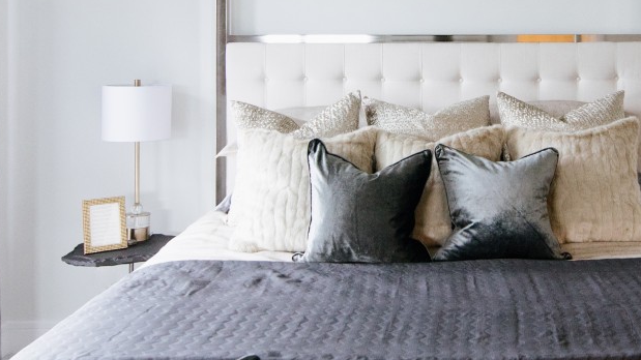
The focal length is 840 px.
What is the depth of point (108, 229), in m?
3.357
